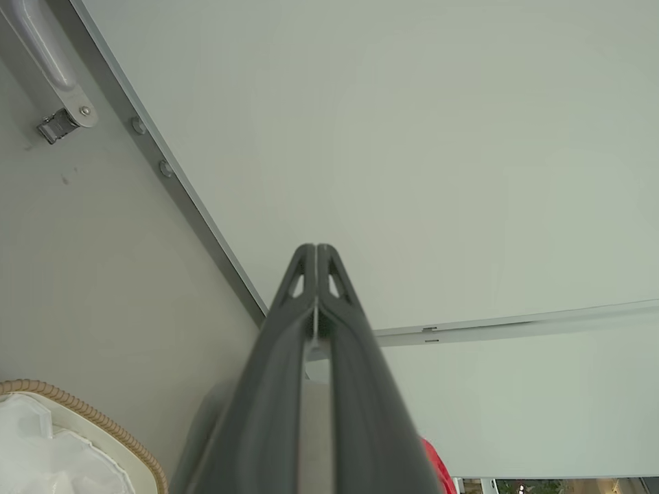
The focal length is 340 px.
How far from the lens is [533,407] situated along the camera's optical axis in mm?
992

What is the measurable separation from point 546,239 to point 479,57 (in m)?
0.376

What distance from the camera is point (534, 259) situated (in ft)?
2.296

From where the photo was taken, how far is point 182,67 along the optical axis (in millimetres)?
528

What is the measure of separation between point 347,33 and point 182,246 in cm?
53.4

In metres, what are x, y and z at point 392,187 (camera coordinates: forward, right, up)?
(0.632, 0.117, 0.111)

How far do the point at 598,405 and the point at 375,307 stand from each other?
2.313 ft

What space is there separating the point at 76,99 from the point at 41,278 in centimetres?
26.5

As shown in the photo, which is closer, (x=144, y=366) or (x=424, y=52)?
(x=424, y=52)

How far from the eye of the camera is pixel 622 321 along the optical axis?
0.764 m

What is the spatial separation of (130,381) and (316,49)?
621 millimetres

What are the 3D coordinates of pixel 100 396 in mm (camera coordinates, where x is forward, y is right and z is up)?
(487, -353, -233)

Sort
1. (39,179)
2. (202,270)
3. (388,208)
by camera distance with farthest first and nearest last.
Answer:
(202,270) → (388,208) → (39,179)

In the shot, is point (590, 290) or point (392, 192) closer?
point (392, 192)

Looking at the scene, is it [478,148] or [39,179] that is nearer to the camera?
[39,179]

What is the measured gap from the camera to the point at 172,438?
0.603 meters

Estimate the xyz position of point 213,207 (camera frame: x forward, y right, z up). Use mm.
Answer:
(700, -250, 85)

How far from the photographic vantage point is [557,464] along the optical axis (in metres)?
1.181

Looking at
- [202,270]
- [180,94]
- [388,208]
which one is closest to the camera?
[180,94]

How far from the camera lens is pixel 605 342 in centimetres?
80.6

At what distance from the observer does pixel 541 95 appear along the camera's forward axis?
1.660ft

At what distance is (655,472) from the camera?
1.140m

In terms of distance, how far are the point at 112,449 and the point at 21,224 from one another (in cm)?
32.3
